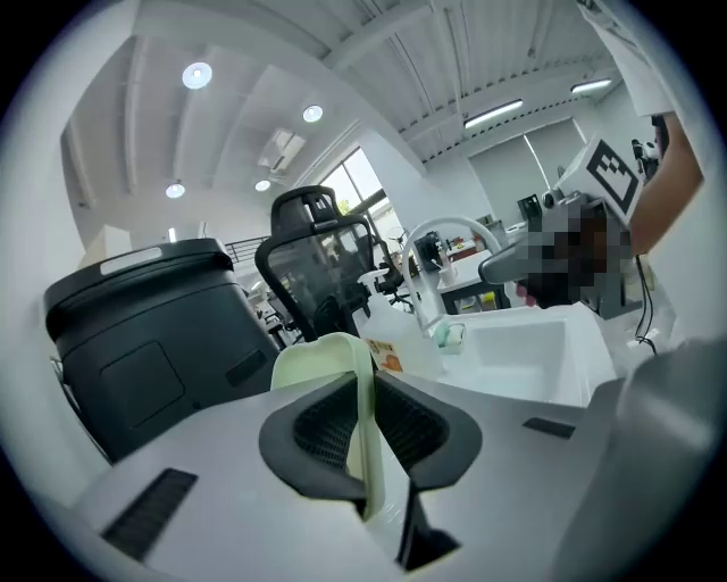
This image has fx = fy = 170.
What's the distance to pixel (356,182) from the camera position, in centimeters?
Roughly 517.0 cm.

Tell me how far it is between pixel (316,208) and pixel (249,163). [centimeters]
Just about 622.3 cm.

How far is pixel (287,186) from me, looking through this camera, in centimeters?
553.7 cm from the camera.

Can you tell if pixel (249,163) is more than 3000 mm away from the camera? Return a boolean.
true

